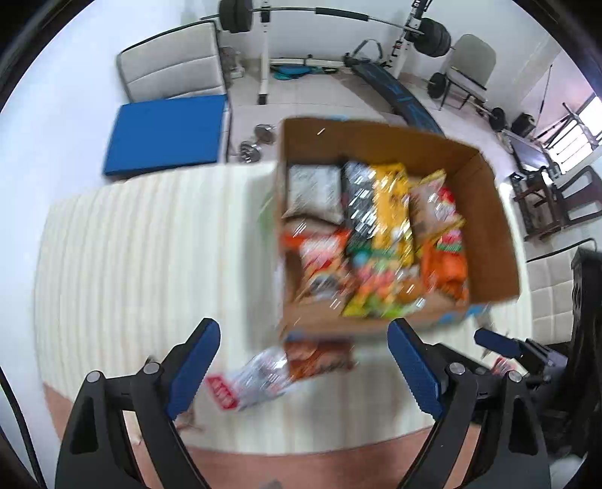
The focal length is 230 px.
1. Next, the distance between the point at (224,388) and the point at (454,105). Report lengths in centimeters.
263.0
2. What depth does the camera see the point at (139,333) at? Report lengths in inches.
11.2
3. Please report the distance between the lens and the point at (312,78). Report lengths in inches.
57.9
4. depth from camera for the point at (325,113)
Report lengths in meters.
1.346
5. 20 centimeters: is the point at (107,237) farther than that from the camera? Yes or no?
yes
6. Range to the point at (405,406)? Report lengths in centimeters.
28.1
